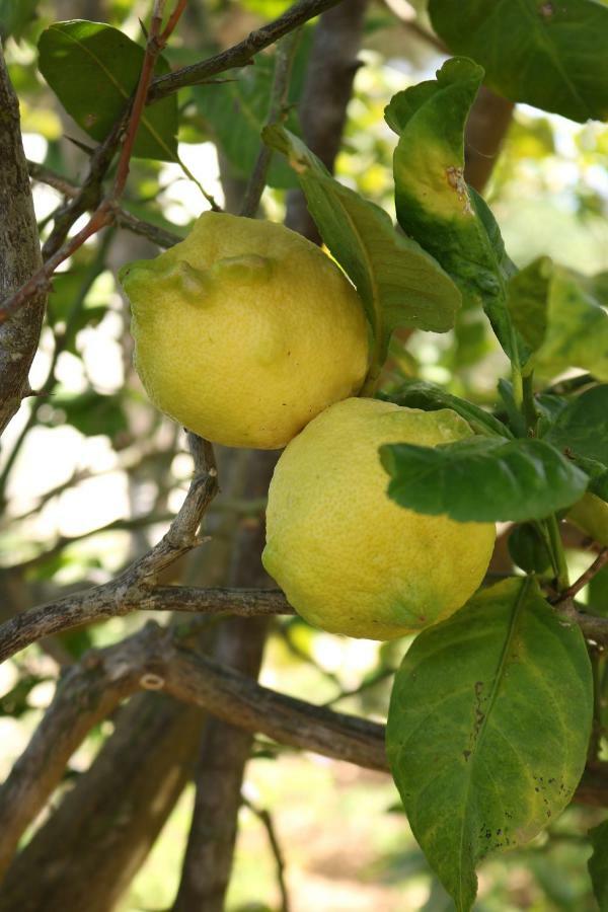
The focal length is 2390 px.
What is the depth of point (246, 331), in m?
0.687
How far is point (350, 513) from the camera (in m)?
0.671
